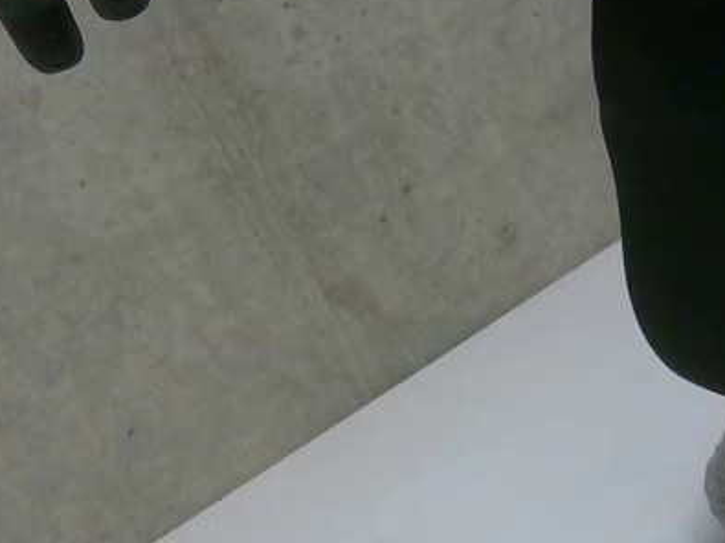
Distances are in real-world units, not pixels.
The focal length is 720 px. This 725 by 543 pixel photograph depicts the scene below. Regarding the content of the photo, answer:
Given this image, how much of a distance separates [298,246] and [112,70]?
0.234m

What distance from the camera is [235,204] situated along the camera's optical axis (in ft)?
2.211

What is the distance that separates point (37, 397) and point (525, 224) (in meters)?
0.507

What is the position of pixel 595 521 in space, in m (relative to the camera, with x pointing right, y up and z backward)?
(0.133, -0.144, -0.422)

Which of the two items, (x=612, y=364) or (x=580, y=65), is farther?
(x=580, y=65)

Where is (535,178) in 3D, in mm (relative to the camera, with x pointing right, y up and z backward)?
(184, 100, -772)

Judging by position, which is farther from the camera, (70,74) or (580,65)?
(580,65)

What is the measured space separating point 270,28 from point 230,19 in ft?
0.128

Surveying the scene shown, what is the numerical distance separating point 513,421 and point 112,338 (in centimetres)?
35.5

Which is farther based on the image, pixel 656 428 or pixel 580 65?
pixel 580 65

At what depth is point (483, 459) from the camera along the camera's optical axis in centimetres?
52.9

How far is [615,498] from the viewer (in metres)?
0.432

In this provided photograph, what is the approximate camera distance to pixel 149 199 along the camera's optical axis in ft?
2.129

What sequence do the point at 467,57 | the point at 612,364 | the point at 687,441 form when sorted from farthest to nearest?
1. the point at 467,57
2. the point at 612,364
3. the point at 687,441

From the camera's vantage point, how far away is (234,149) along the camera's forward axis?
671 mm

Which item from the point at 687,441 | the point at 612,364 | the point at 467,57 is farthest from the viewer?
the point at 467,57

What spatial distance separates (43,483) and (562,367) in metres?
0.460

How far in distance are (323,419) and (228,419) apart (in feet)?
0.305

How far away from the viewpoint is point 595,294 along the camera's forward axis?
0.703m

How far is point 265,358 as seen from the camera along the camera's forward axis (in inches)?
27.15

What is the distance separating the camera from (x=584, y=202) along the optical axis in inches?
31.17

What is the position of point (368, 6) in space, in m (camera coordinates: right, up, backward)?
(0.005, 0.264, -0.705)

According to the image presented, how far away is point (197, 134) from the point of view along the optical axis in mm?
660
